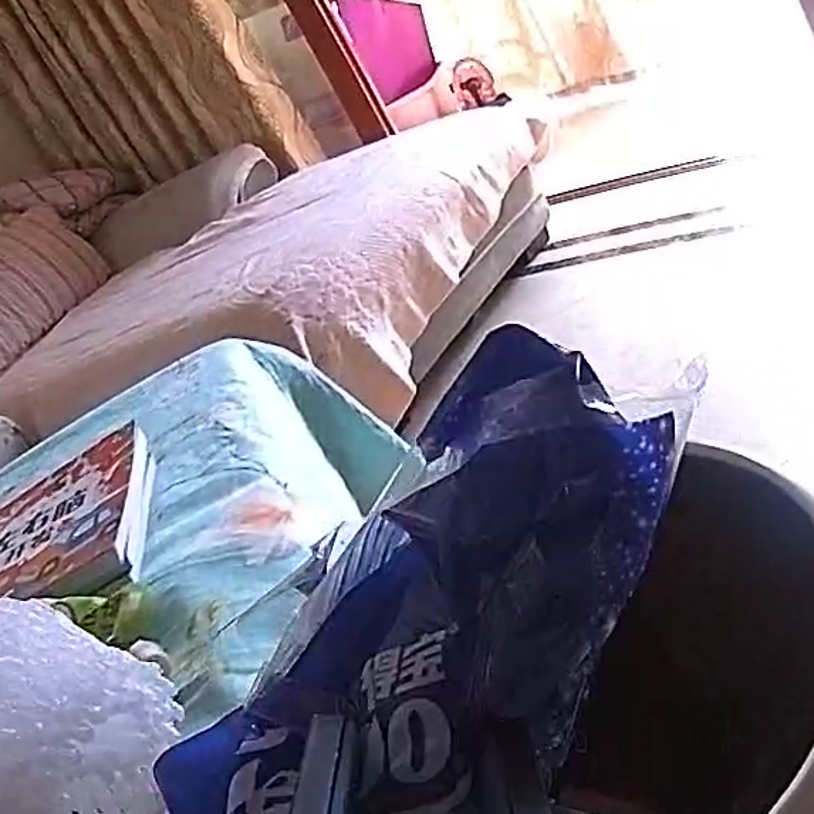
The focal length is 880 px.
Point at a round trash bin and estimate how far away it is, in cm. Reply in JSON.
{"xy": [742, 709], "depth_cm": 30.2}
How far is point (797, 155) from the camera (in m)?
1.862
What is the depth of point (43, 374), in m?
1.892
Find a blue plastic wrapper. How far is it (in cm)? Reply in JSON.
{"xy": [473, 601], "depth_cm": 11.5}
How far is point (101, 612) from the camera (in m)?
0.420
